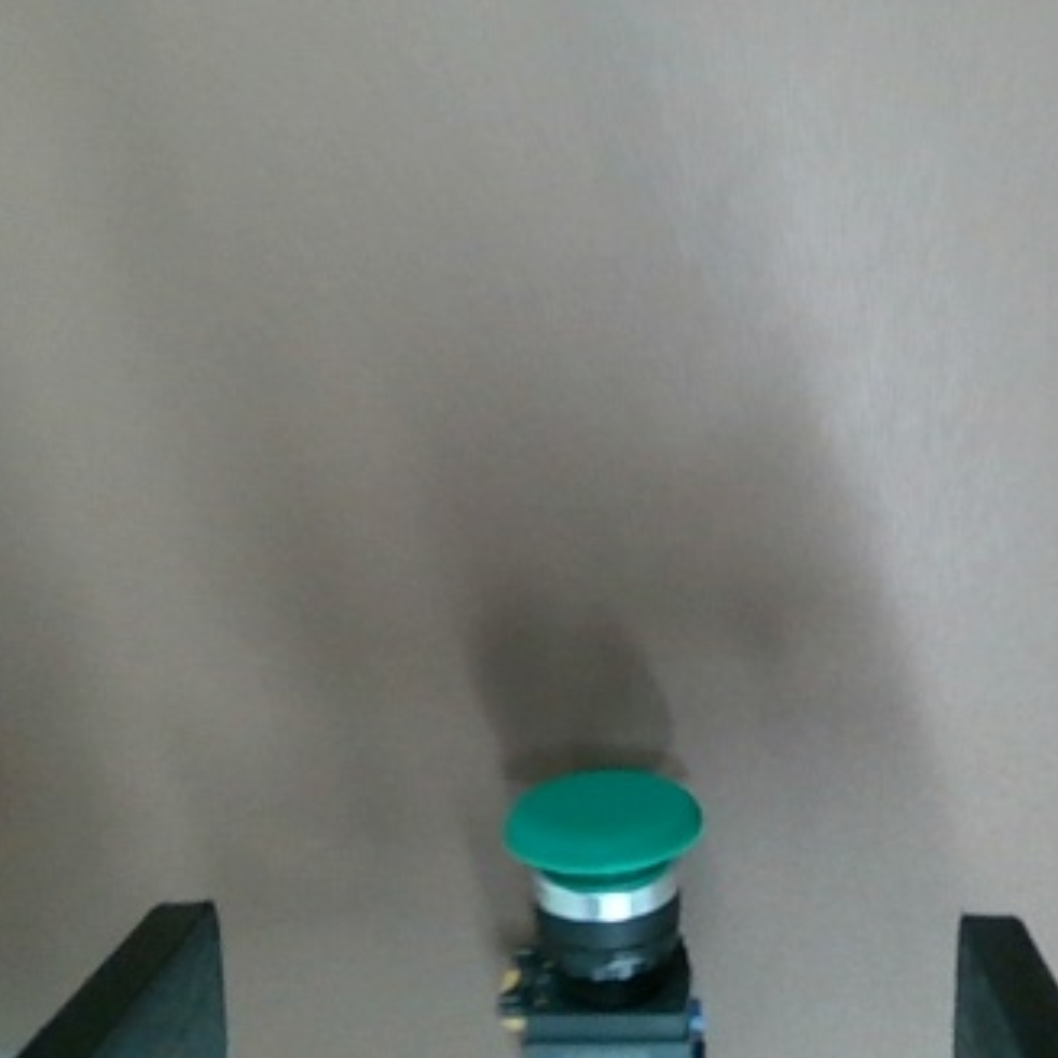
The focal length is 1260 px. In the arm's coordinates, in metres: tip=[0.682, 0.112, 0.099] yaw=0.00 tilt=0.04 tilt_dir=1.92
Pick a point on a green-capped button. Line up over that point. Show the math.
Green-capped button: pixel (593, 826)
Going straight down, the gripper lands at: (635, 739)
Error right in the picture ≈ -0.007 m
Error up in the picture ≈ -0.011 m
Picture right, in the arm's axes = (cos(yaw), sin(yaw)) = (cos(0.00), sin(0.00)) = (1.000, 0.000)
Picture up, in the arm's axes = (-sin(yaw), cos(yaw)) = (0.000, 1.000)
Move = error right · picture right + error up · picture up = -0.007 · (1.000, 0.000) + (-0.011) · (0.000, 1.000) = (-0.007, -0.011) m
Goal = tip + move = (0.682, 0.112) + (-0.007, -0.011) = (0.675, 0.101) m
Distance to move = √((-0.007)² + (-0.011)²) = 0.013 m
Lined up to begin with (within 0.02 m)? 0.013 < 0.02, so yes
